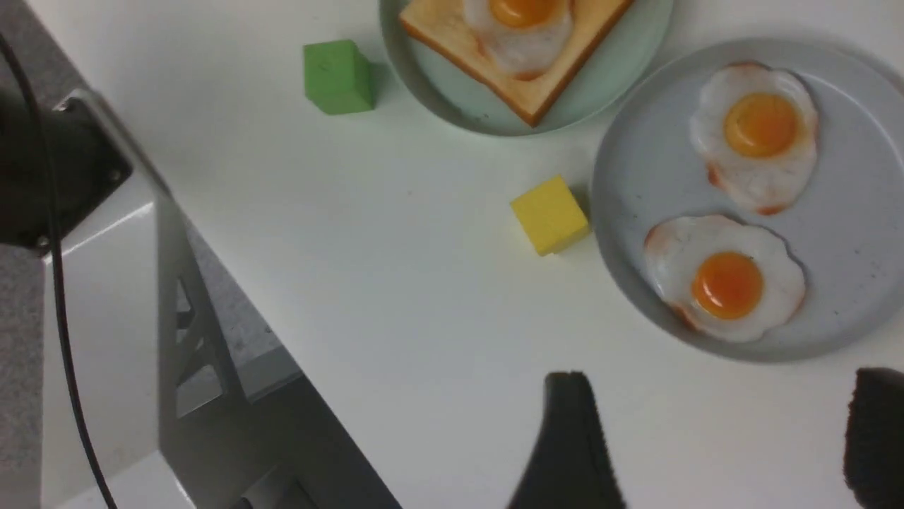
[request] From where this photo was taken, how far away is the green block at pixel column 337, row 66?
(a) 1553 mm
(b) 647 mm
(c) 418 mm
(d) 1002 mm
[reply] (c)
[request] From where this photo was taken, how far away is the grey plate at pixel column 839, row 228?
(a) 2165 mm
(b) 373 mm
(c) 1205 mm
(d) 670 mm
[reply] (b)
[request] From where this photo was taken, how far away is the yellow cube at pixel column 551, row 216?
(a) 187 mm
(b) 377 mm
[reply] (b)
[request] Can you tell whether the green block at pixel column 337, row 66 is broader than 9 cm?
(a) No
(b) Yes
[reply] (a)
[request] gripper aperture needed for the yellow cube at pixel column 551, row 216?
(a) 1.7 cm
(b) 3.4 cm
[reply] (b)
